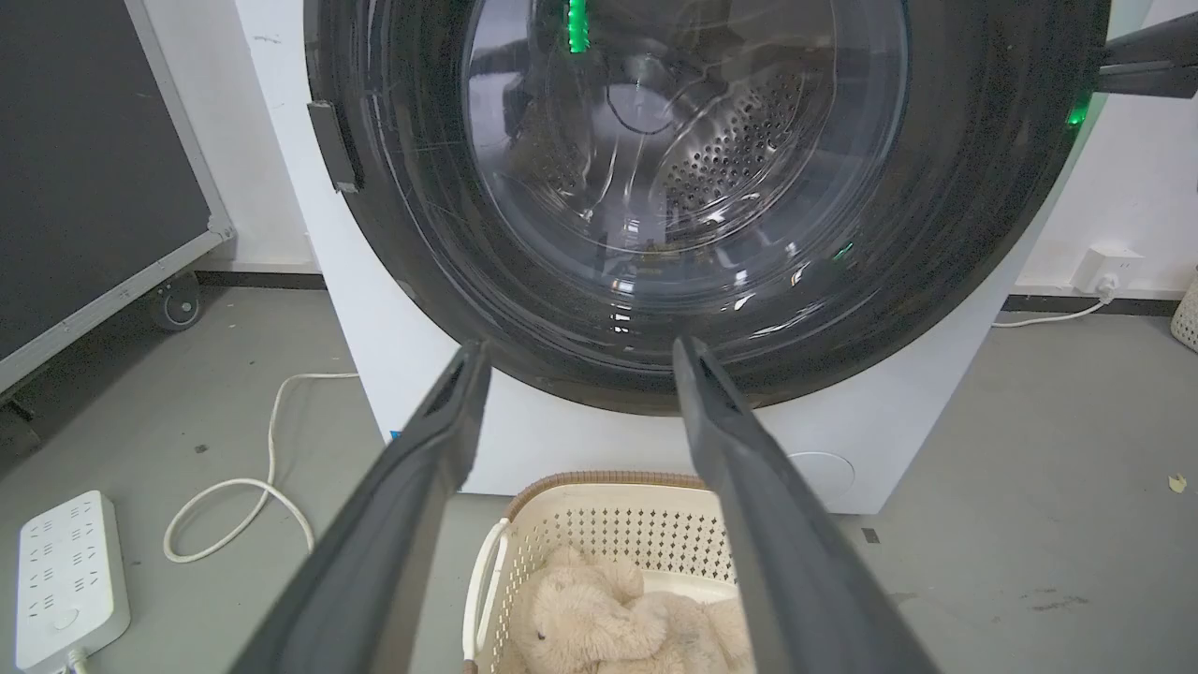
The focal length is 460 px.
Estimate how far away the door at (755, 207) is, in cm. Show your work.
Real span ≈ 47.3 cm
Endpoints: (353, 207), (1028, 207)
Apparent span = 1028 - 353 = 675 px
Distance = focal length × real span / apparent span = 460 × 47.3 / 675 = 32.2 cm
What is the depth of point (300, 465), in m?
0.677
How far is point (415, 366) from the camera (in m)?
0.472
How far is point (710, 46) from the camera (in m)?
0.331
